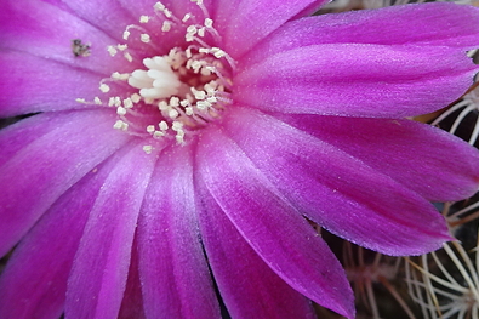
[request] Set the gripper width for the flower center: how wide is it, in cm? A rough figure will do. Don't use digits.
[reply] one centimetre
